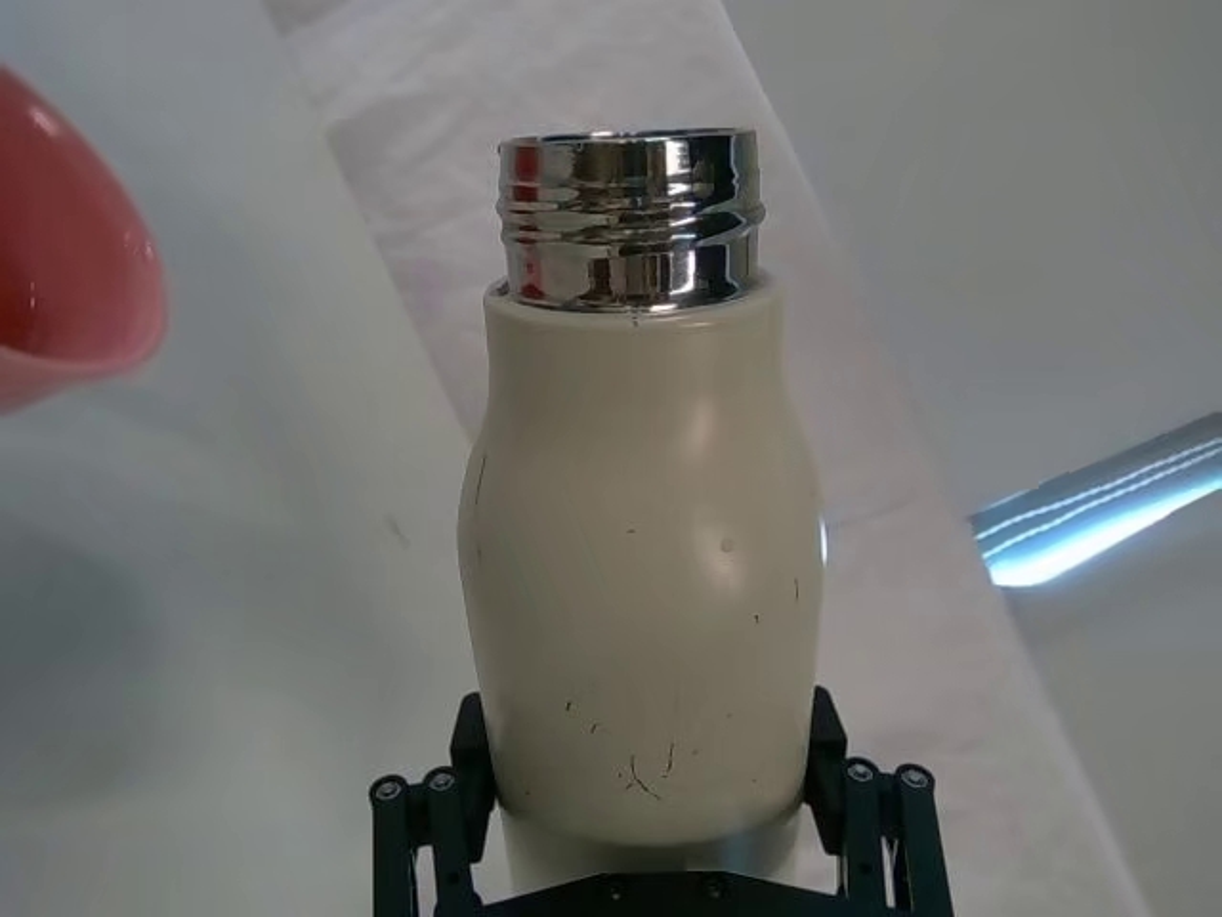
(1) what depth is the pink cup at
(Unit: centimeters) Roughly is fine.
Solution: 15cm
